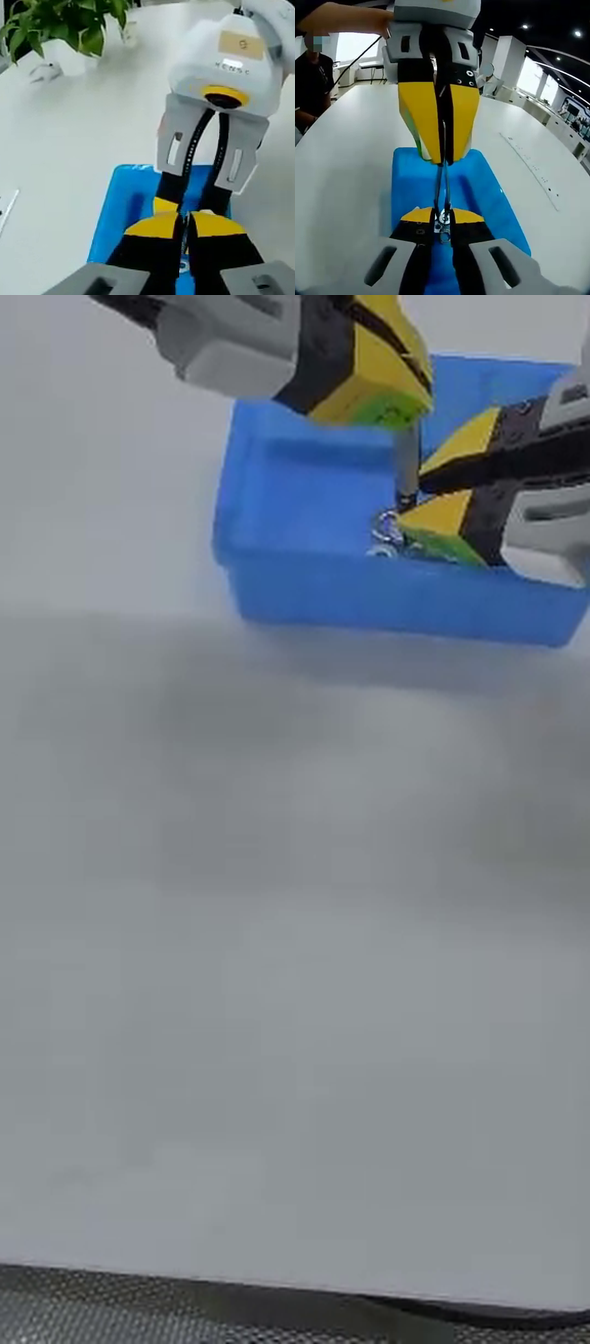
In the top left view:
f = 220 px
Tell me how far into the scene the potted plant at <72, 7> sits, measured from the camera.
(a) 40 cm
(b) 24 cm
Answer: a
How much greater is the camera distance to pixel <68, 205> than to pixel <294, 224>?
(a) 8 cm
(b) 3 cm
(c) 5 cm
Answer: a
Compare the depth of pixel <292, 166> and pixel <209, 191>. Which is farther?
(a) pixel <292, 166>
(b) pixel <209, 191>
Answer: a
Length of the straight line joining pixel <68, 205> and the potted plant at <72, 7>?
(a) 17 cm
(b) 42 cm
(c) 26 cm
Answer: b
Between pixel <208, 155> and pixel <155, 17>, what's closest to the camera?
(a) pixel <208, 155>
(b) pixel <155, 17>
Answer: a
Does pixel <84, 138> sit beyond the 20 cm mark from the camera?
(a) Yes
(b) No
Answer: a
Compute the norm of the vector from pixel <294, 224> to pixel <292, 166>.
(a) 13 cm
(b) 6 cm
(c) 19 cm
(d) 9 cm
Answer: d
